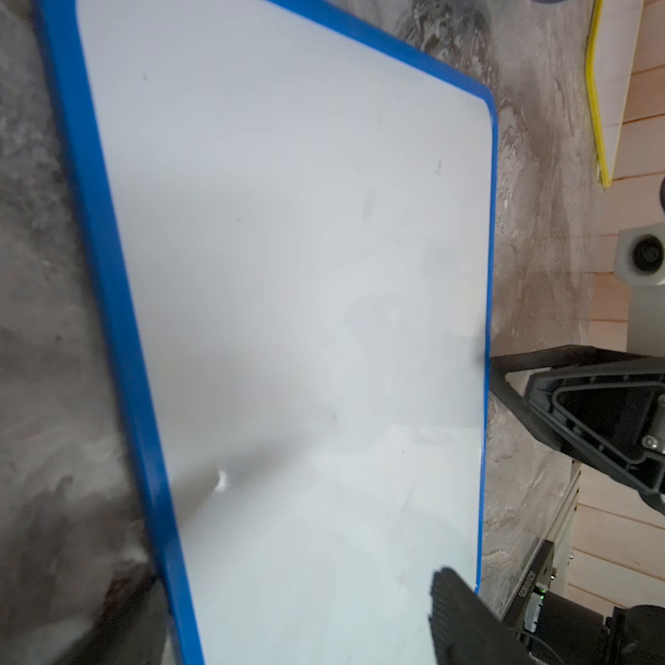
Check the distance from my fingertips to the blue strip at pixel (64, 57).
That's about 4.4 inches.
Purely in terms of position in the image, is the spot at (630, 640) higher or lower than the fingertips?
The spot at (630, 640) is lower in the image.
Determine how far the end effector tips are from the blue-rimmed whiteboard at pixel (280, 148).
It measures 4.1 inches.
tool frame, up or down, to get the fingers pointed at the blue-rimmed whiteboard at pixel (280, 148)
Move the gripper up.
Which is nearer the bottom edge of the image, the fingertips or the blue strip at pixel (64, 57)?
The fingertips are closer to the bottom edge than the blue strip at pixel (64, 57).
